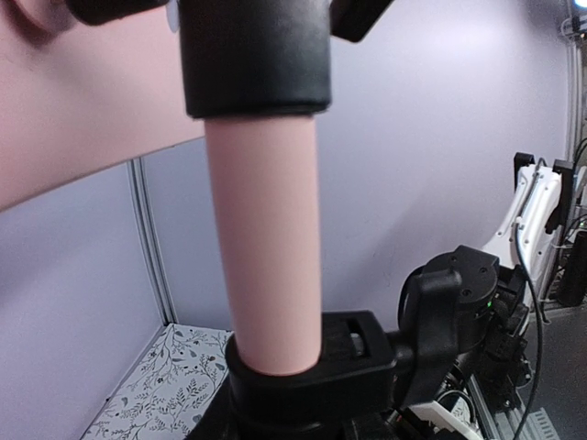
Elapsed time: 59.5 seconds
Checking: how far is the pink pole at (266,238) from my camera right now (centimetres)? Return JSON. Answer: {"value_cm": 4.7}
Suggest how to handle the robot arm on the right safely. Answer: Keep clear of its joints and avoid snagging its cable.
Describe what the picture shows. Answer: A pink cylindrical pole with black fittings stands close to the camera, with a white and black robot arm on the right and pale lilac panels behind.
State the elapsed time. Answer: 59.5 seconds
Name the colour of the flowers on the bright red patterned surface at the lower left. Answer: The patterned surface is white, not red, with grey leafy sprigs.
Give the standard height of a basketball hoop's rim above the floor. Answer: 10 feet (about 3.05 metres)
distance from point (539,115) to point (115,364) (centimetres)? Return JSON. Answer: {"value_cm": 108.8}
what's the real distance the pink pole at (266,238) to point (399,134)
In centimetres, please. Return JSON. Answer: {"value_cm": 60.8}
